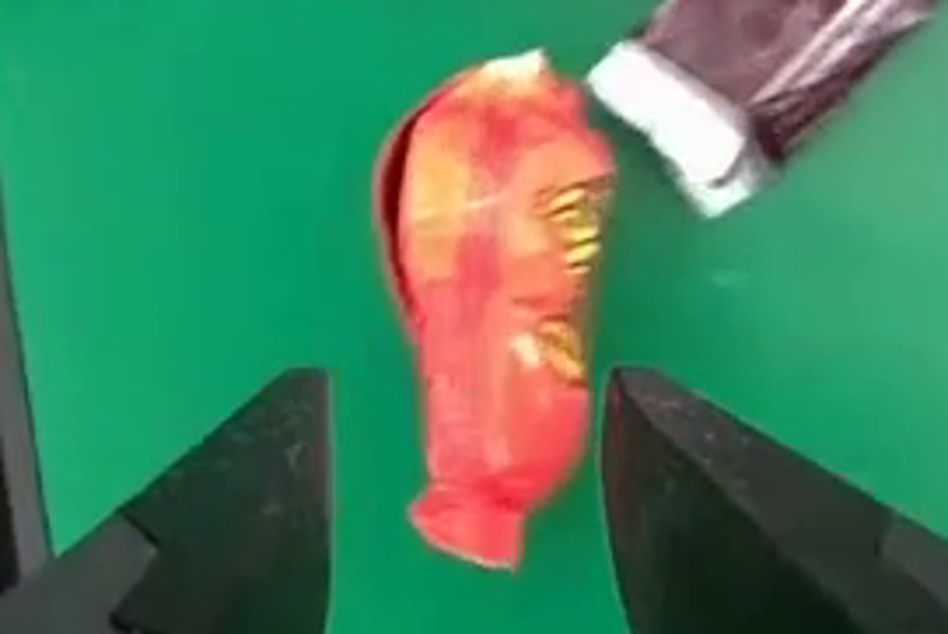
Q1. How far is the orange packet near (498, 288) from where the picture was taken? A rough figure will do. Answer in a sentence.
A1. From where the picture was taken, the orange packet near (498, 288) is about 7 inches away.

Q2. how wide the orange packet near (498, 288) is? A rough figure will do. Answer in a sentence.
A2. To grasp the orange packet near (498, 288), the gripper must open about 1 inch.

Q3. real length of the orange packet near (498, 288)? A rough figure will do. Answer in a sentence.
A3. The actual length of the orange packet near (498, 288) is close to 3 inches.

